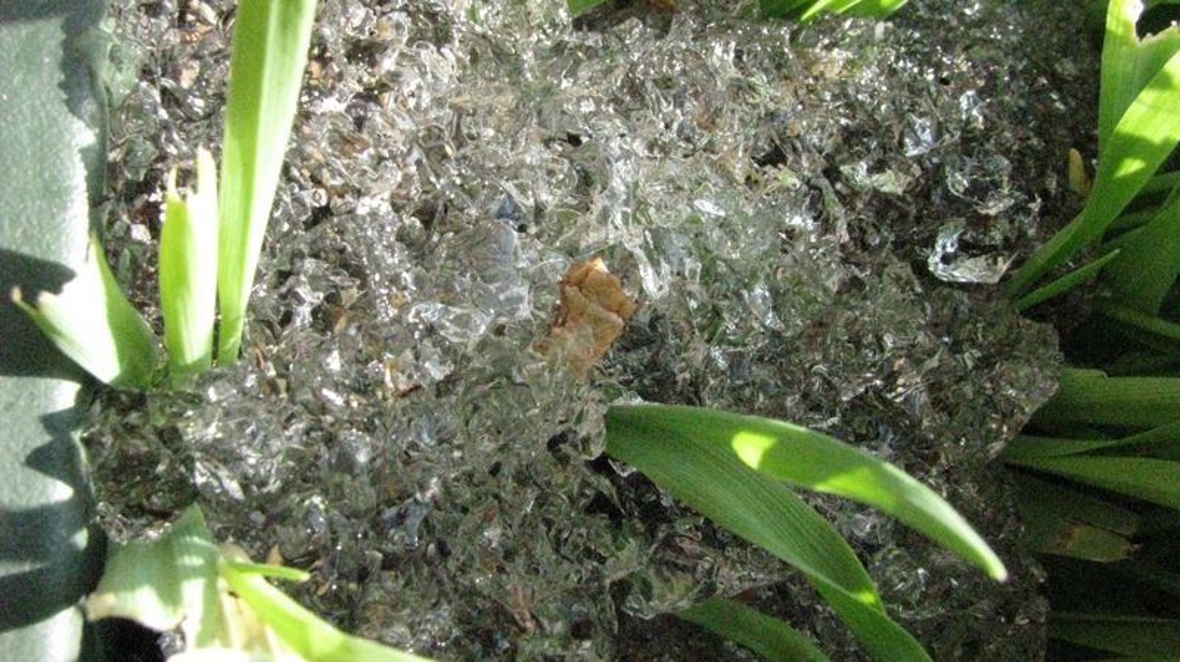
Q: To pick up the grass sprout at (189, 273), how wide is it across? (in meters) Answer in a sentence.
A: Measured across, the grass sprout at (189, 273) comes to 0.017 meters.
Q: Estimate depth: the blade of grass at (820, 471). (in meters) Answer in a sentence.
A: The distance from the camera to the blade of grass at (820, 471) is 0.560 meters.
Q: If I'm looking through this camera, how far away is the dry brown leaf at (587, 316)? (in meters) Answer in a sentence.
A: The camera is separated from the dry brown leaf at (587, 316) by 0.659 meters.
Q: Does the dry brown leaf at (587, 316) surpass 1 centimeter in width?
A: yes
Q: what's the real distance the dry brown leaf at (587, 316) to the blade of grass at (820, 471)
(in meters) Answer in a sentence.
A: Between the dry brown leaf at (587, 316) and the blade of grass at (820, 471), the distance is 0.132 meters.
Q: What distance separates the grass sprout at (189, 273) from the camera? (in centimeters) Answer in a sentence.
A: The camera is separated from the grass sprout at (189, 273) by 54.5 centimeters.
